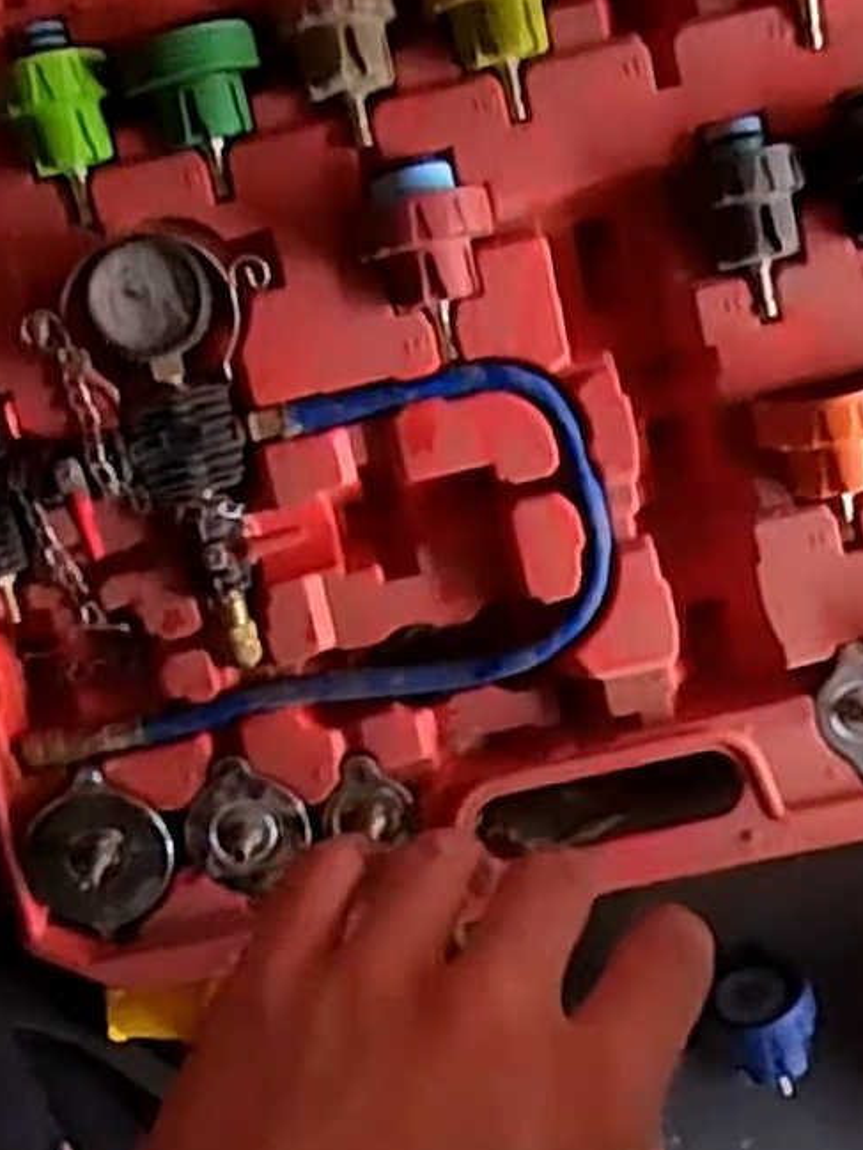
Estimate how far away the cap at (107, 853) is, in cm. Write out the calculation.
Edge pixels: (42, 807), (152, 913)
True size ~ 7.3 cm
Apparent size = sqrt((152 - 42)**2 + (913 - 807)**2) = 153 px
Focal length ~ 1280 px
Depth = focal length * true size / apparent size = 1280 * 7.3 / 153 = 61.1 cm
